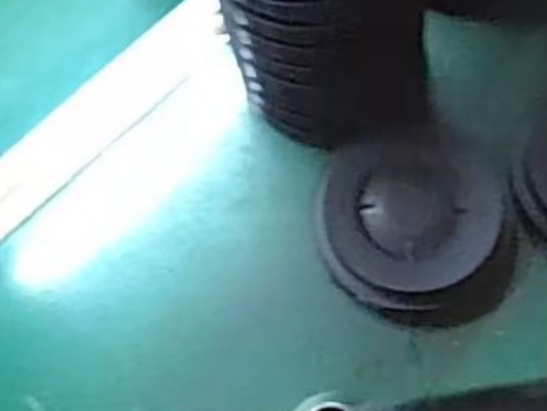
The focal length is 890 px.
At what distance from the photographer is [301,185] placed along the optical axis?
23.01 inches

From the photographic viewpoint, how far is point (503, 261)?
0.54m

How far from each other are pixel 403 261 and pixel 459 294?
40 mm

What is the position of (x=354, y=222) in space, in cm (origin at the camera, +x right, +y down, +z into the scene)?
(5.0, 1.1, 54.8)

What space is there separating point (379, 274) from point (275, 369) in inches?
3.40

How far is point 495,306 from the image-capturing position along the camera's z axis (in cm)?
53.8

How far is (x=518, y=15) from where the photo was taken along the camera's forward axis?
608 mm

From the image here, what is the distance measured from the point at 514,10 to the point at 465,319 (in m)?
0.22

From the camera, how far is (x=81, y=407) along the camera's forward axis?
55.0cm

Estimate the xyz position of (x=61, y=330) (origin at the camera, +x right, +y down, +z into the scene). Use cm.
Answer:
(-13.1, 7.8, 56.4)

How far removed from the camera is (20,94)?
2.113 ft

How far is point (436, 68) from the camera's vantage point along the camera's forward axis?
59.1 centimetres

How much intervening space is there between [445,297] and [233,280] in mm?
133

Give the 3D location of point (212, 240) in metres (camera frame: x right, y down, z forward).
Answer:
(-0.039, 0.022, 0.573)

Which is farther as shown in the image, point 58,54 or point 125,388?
point 58,54

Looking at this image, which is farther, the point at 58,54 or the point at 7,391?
the point at 58,54

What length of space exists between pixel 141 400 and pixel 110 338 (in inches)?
1.71

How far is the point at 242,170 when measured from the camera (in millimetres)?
595

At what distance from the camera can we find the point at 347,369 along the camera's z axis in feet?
1.78

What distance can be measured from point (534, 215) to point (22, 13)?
0.39 m

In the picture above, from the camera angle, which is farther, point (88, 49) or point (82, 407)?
point (88, 49)
